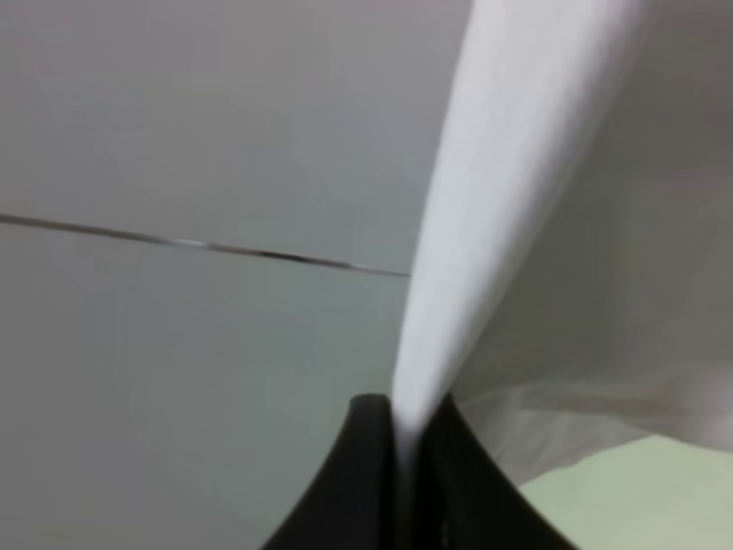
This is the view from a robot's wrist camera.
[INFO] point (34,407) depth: 511 mm.
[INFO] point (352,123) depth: 508 mm.
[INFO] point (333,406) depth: 605 mm.
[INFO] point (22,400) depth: 507 mm.
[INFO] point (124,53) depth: 446 mm.
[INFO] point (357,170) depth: 530 mm.
